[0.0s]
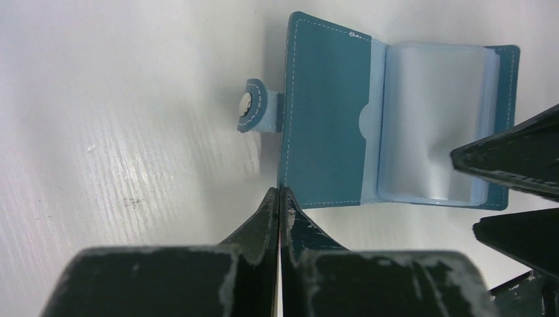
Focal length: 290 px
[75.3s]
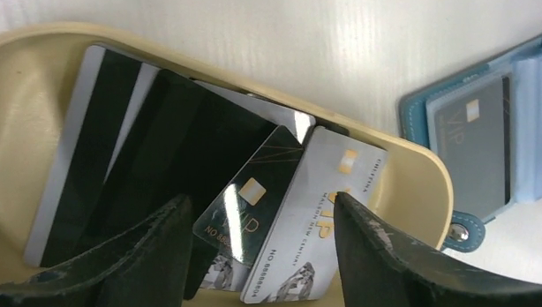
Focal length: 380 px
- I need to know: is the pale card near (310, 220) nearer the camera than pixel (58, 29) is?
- No
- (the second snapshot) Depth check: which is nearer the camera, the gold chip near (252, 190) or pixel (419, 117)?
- The gold chip near (252, 190)
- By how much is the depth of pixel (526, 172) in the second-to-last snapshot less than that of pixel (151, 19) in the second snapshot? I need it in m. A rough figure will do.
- 0.02 m
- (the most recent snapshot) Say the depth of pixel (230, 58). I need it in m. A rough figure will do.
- 0.15 m
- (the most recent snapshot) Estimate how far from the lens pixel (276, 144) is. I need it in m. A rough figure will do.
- 0.16 m
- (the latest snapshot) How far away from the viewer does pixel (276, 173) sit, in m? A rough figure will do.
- 0.16 m
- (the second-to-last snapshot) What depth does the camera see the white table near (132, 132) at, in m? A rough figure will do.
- 0.15 m
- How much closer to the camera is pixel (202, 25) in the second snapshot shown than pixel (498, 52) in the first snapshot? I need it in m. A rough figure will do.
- 0.02 m
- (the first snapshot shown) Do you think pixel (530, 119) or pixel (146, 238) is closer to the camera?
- Pixel (530, 119)
